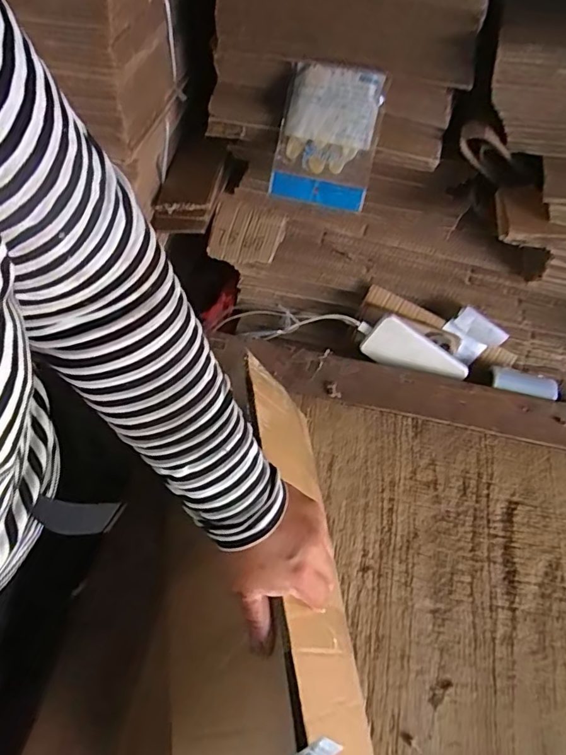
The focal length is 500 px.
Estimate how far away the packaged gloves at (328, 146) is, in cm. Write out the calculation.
Endpoints: (344, 65), (313, 205)
Actual size ≈ 20.6 cm
Apparent size = √((344 - 313)² + (205 - 65)²) = 143 px
Depth = focal length × actual size / apparent size = 500 × 20.6 / 143 = 72.0 cm
